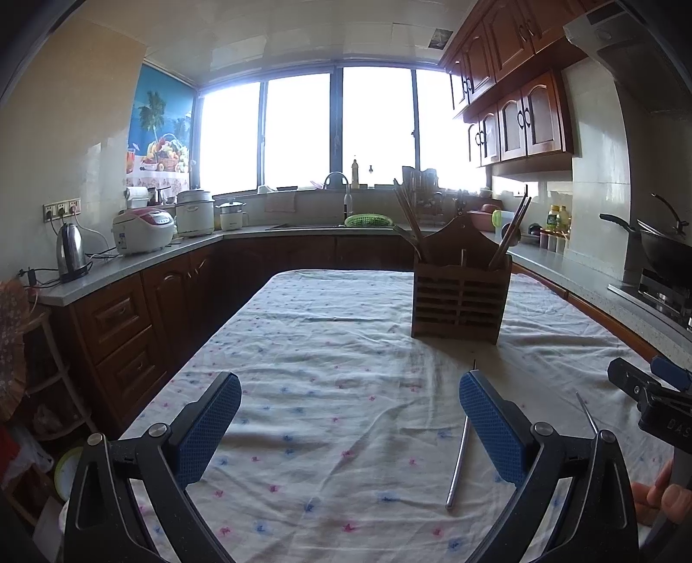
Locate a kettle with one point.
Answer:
[70, 253]

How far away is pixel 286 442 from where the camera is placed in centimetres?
22.4

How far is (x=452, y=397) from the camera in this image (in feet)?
0.918

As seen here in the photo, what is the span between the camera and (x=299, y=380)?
319mm

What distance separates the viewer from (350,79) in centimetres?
207.5

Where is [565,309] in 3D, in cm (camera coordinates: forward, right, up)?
(45.2, 47.0, -3.7)

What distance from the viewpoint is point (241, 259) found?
1.464 meters

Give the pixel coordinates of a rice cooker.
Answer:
(142, 229)

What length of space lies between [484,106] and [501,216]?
0.848 metres

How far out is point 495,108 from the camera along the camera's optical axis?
4.307 feet

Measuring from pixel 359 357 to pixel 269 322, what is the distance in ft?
0.615

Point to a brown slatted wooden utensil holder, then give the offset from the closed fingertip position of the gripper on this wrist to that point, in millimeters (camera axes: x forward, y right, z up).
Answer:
(461,299), offset (250, 168, 24)

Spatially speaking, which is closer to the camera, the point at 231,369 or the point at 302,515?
the point at 302,515

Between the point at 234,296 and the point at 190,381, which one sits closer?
the point at 190,381

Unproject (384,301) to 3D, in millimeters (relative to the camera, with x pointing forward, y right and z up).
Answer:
(562, 77, -18)

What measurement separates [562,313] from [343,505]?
0.539m

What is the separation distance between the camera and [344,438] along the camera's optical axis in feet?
0.776

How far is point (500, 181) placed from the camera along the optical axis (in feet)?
5.963

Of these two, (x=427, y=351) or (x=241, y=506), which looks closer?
(x=241, y=506)

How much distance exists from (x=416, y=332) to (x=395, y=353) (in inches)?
2.51
